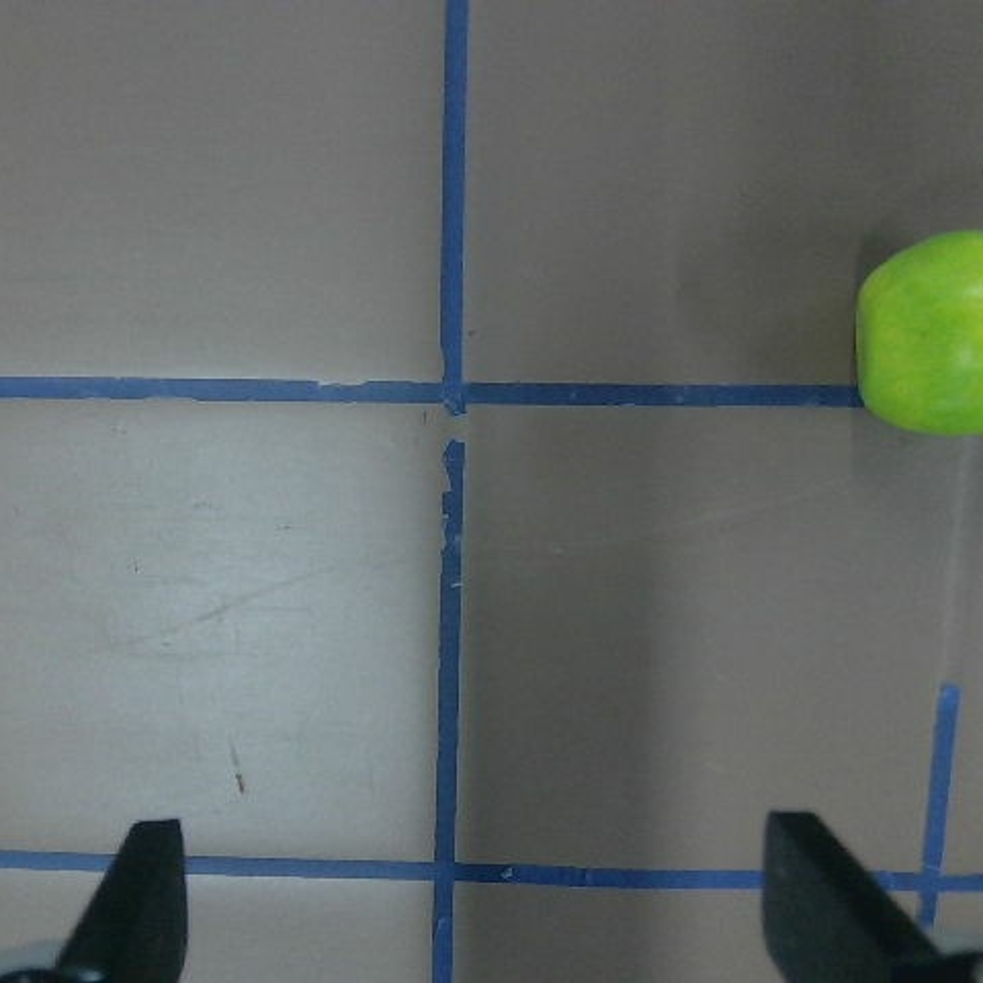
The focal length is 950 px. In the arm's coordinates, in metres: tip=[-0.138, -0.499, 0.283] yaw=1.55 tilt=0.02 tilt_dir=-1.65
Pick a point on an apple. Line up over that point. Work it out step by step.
Apple: at (951, 308)
Spot straight below the gripper: (440, 546)
Gap right in the picture: about 0.199 m
Gap up in the picture: about 0.101 m
Picture right, in the arm's axes = (cos(yaw), sin(yaw)) = (cos(1.55), sin(1.55)) = (0.021, 1.000)
Picture up, in the arm's axes = (-sin(yaw), cos(yaw)) = (-1.000, 0.021)
Move = gap right * picture right + gap up * picture up = 0.199 * (0.021, 1.000) + 0.101 * (-1.000, 0.021) = (-0.097, 0.201) m
Goal = tip + move = (-0.138, -0.499) + (-0.097, 0.201) = (-0.235, -0.298) m
Distance to move = sqrt((-0.097)^2 + 0.201^2) = 0.223 m
Already lined up (within 0.02 m)? 0.223 >= 0.02, so no
